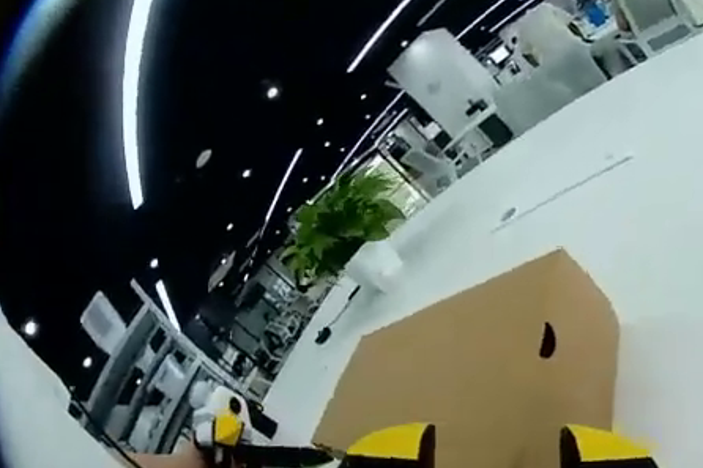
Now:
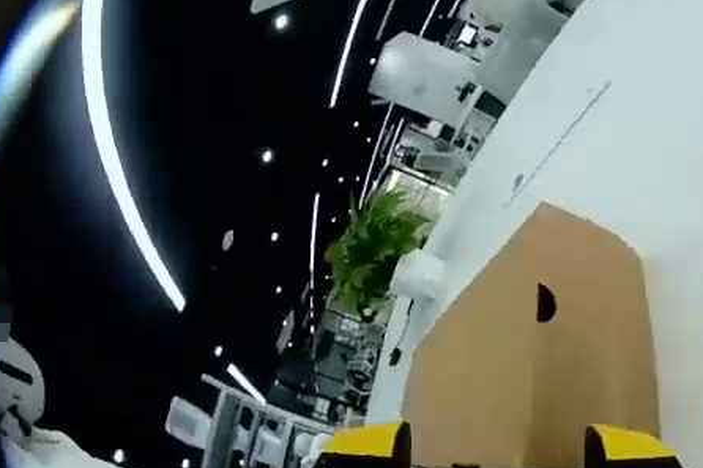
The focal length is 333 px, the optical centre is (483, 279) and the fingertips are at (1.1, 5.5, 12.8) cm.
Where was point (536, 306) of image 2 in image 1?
[540, 341]
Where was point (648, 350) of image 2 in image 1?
[611, 406]
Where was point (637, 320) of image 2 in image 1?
[609, 377]
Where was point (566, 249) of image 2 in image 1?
[571, 298]
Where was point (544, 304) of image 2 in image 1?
[547, 342]
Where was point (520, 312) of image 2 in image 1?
[519, 342]
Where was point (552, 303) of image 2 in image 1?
[553, 343]
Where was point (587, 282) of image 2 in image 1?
[580, 333]
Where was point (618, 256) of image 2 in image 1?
[606, 317]
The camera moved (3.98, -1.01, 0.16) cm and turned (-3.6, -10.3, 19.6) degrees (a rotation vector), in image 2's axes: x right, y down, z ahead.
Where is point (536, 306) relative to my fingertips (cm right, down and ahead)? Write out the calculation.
Same point in image 1: (540, 341)
Lens distortion: small
Corrected for the turn = (540, 341) rotated by (3.6, 10.3, -19.6) degrees = (618, 289)
Parallax in x = 618 − 536 = 82 px
Pixels from centre = 618 − 483 = 135 px
Depth = (focal length × move right − pixels from centre × move ahead) / parallax = (333 × 3.98 − 135 × 0.16) / 82 = (1325.34 − 21.6) / 82 = 1303.74 / 82 = 15.9 cm
Right of the camera = (x − centre x) × depth / focal length = (536 − 483) × 15.9 / 333 = 2.5 cm
Down from the camera = (y − centre y) × depth / focal length = (306 − 279) × 15.9 / 333 = 1.3 cm
From the fingertips = (right, down, depth) − fingertips = (2.5, 1.3, 15.9) − (1.1, 5.5, 12.8) = (1.4, -4.2, 3.1) cm
Between the fingers? no
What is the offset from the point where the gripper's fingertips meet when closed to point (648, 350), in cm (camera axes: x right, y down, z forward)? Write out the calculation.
Same point in image 1: (611, 406)
Lens distortion: significant, but it mostly cancels in the depth
Corrected for the turn = (611, 406) rotated by (3.6, 10.3, -19.6) degrees = (718, 330)
Parallax in x = 718 − 648 = 70 px
Pixels from centre = 718 − 483 = 235 px
Depth = (focal length × move right − pixels from centre × move ahead) / parallax = (333 × 3.98 − 235 × 0.16) / 70 = (1325.34 − 37.6) / 70 = 1287.74 / 70 = 18.4 cm
Right of the camera ≈ 10.1 cm
Down from the camera ≈ 4.4 cm
From the fingertips = (right, down, depth) − fingertips = (10.1, 4.4, 18.4) − (1.1, 5.5, 12.8) = (9.0, -1.1, 5.6) cm
Between the fingers? no
